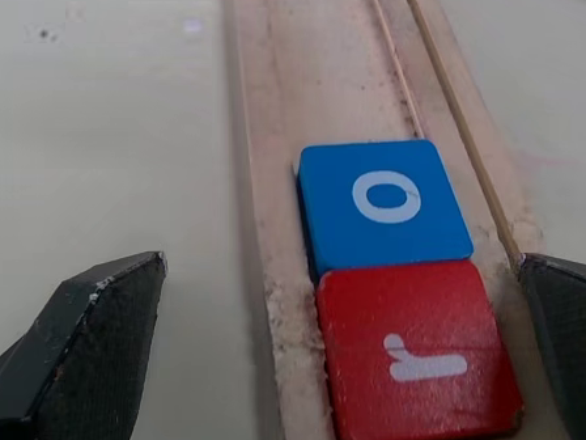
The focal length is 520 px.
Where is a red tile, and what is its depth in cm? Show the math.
Pixel: (419, 366)
Endpoints: (328, 366), (500, 340)
Apparent size = sqrt((500 - 328)^2 + (366 - 340)^2) = 174 px
Real size: about 3.1 cm
Depth = focal length * real size / apparent size = 520 * 3.1 / 174 = 9.3 cm
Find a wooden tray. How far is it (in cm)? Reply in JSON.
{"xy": [338, 12], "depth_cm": 15.2}
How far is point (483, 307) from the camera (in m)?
0.094
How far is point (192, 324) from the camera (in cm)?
10.0
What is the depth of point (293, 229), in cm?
10.4
